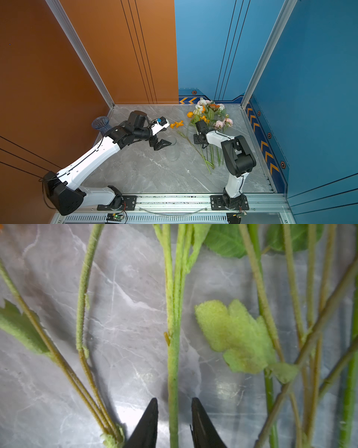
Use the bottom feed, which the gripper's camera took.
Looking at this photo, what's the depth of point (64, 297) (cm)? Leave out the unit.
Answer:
11.3
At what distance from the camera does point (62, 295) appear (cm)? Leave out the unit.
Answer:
11.3
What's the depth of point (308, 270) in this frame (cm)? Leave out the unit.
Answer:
9.7
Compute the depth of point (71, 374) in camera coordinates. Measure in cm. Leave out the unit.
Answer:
10.1
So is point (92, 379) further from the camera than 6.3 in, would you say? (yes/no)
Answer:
no
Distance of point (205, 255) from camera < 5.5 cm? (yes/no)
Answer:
no
